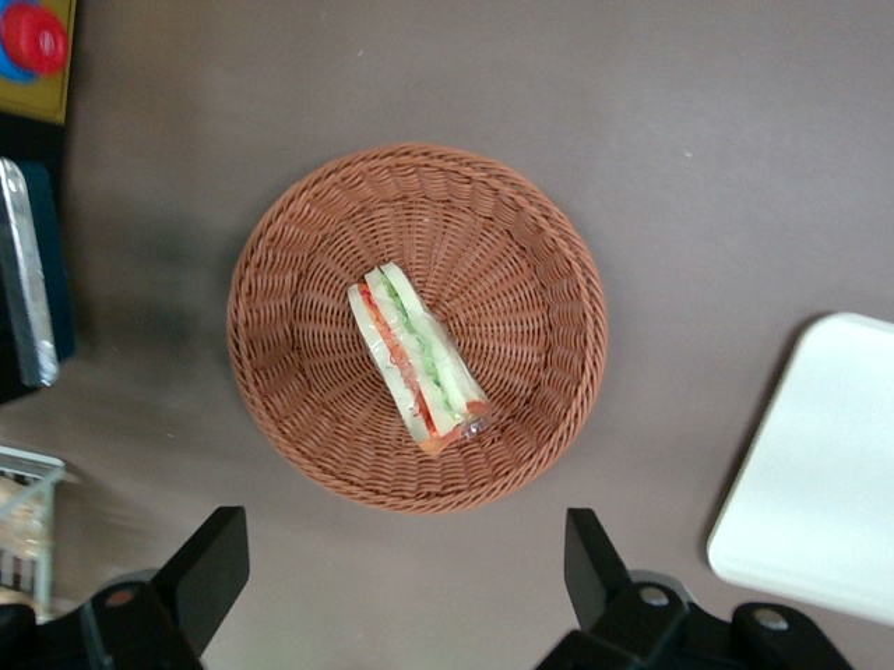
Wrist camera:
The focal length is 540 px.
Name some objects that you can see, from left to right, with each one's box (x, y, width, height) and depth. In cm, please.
1. white wire basket: [0, 445, 66, 176]; 51.5 cm
2. metallic silver object: [0, 159, 59, 229]; 35.7 cm
3. white tray: [0, 445, 66, 176]; 54.8 cm
4. brown wicker basket: [229, 144, 379, 370]; 44.3 cm
5. wrapped sandwich: [348, 262, 142, 193]; 36.0 cm
6. white tray: [708, 314, 186, 310]; 49.5 cm

